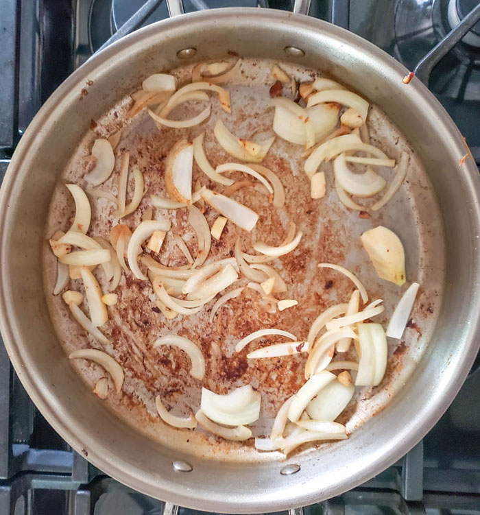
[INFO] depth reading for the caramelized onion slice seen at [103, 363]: 446 millimeters.
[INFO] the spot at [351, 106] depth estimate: 435 millimeters.
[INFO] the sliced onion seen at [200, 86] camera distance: 440 millimeters.
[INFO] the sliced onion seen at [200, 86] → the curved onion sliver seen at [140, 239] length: 121 millimeters.
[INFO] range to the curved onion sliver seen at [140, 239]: 442 millimeters.
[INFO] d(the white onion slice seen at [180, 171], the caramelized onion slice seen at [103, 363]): 154 millimeters.
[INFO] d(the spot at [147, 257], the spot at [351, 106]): 186 millimeters.
